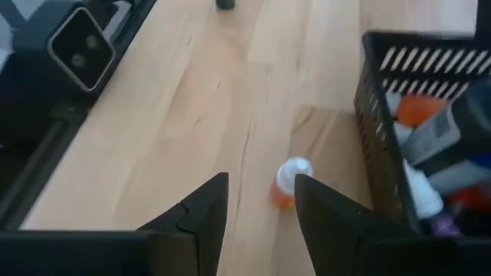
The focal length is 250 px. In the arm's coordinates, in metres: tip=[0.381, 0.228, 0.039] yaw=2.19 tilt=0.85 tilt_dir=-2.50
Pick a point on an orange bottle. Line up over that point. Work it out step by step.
Orange bottle: at (288, 182)
Spot straight below the gripper: (262, 207)
Gap right in the picture: about 0.011 m
Gap up in the picture: about 0.003 m
Picture right, in the arm's axes = (cos(yaw), sin(yaw)) = (cos(2.19), sin(2.19)) = (-0.580, 0.814)
Picture up, in the arm's axes = (-sin(yaw), cos(yaw)) = (-0.814, -0.580)
Move = gap right * picture right + gap up * picture up = 0.011 * (-0.580, 0.814) + 0.003 * (-0.814, -0.580) = (-0.009, 0.007) m
Target = tip + move = (0.381, 0.228) + (-0.009, 0.007) = (0.372, 0.235) m
Length of the move = sqrt((-0.009)^2 + 0.007^2) = 0.011 m
Lined up already (within 0.02 m)? 0.011 < 0.02, so yes
